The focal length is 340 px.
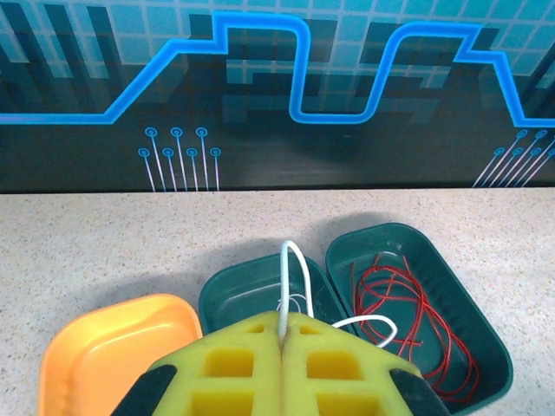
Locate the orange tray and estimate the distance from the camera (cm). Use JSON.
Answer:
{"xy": [113, 346], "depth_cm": 41.5}

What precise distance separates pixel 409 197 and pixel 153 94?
18.48 inches

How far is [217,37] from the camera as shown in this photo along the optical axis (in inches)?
15.89

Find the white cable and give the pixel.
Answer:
(297, 263)

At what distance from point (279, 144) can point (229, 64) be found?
0.494 feet

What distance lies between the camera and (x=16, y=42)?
1.261ft

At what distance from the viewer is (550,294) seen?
522 mm

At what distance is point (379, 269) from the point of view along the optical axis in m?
0.511

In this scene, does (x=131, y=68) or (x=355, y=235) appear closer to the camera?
(x=131, y=68)

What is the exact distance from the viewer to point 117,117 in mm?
472

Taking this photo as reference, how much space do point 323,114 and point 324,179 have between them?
14.0cm

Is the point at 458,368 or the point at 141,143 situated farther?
the point at 141,143

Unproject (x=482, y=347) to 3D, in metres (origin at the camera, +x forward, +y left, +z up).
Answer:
(0.419, -0.257, -0.175)

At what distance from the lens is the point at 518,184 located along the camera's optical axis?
2.219 ft

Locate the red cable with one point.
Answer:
(408,302)

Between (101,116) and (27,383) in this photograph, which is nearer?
(27,383)

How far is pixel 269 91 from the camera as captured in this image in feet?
1.526

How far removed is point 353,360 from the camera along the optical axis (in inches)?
2.71

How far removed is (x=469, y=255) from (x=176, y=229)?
48.3 cm

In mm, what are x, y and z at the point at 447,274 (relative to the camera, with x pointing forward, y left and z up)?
(459, -232, -91)
